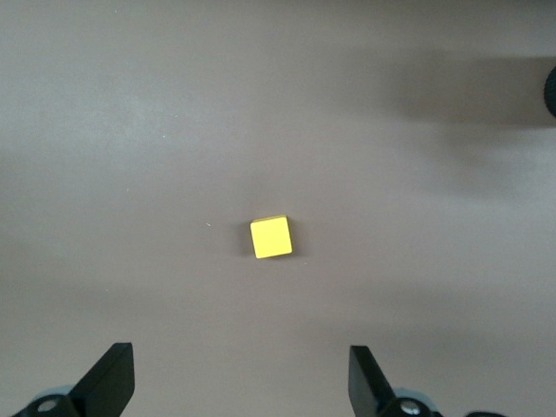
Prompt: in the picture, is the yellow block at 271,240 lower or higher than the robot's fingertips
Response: Higher.

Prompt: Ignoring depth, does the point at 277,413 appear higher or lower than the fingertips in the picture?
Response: Lower.

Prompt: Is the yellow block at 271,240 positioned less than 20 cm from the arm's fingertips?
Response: No.

